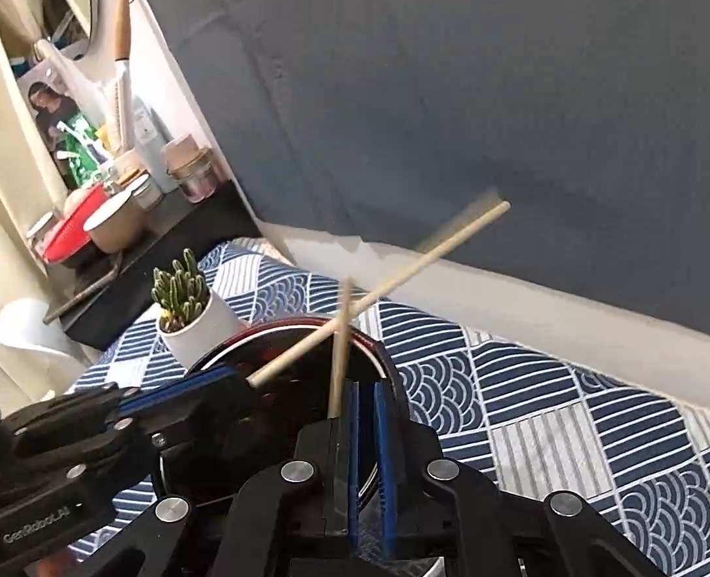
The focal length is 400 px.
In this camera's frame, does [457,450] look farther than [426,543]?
Yes

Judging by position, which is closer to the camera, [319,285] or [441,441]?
[441,441]

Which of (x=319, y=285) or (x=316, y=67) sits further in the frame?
(x=319, y=285)

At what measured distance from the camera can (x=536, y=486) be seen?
8.90 inches

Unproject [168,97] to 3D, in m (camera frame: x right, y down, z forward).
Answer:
(-0.303, -0.312, 0.553)

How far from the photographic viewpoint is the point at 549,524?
0.202ft

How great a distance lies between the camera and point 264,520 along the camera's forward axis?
0.211 ft

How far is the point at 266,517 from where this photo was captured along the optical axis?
6.5 cm

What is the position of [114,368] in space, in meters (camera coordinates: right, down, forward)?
(-0.325, 0.107, 0.467)

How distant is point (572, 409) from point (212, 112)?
1.807 feet

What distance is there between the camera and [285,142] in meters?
0.442

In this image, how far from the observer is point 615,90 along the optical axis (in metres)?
0.181

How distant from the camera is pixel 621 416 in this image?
0.766 ft

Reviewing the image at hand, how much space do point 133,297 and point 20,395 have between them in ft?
2.866

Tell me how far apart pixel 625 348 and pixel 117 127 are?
650 millimetres

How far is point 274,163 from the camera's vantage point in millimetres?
489

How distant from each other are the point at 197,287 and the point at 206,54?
11.59 inches

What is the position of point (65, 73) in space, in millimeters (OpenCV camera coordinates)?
(-809, -605, 787)

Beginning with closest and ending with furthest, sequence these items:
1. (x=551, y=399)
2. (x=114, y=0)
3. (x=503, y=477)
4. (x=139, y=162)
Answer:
(x=503, y=477), (x=551, y=399), (x=114, y=0), (x=139, y=162)

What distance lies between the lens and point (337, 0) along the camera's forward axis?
0.258m

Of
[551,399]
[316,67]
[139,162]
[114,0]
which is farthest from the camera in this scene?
[139,162]

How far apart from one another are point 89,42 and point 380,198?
721mm

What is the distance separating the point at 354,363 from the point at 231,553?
0.107 metres
